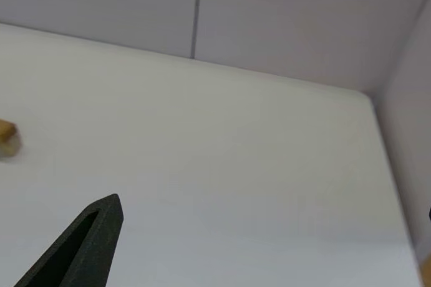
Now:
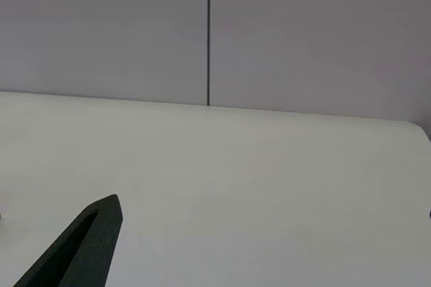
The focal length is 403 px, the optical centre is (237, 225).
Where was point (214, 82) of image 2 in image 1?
[199, 37]
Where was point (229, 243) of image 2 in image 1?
[201, 179]
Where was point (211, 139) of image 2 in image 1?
[192, 90]
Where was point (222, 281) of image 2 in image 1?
[194, 207]
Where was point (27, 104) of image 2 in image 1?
[30, 38]
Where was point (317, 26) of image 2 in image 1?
[290, 0]
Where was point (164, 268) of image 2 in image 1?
[152, 194]
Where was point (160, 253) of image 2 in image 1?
[149, 183]
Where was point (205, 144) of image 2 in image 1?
[187, 93]
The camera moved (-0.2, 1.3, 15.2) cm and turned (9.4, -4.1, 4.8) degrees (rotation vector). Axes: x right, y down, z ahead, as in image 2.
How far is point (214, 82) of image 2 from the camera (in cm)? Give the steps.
Match in image 1: (199, 37)
Lens distortion: small
With the camera's turn undone = (199, 37) rotated by (-9.4, 4.1, -4.8) degrees = (217, 115)
Shift in y = 115 - 82 = 33 px
Pixels from centre = 115 - 225 = -110 px
Depth = (focal length * move down - pixels from centre * move ahead) / shift = (403 * 1.3 - (-110) * 15.2) / 33 = (523.9 - (-1672)) / 33 = 2195.9 / 33 = 66.5 cm
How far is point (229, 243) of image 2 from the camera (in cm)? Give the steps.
Match in image 1: (201, 179)
Lens distortion: small
With the camera's turn undone = (201, 179) rotated by (-9.4, 4.1, -4.8) degrees = (229, 247)
Shift in y = 247 - 243 = 4 px, too small to triangulate
Depth: about 44.6 cm
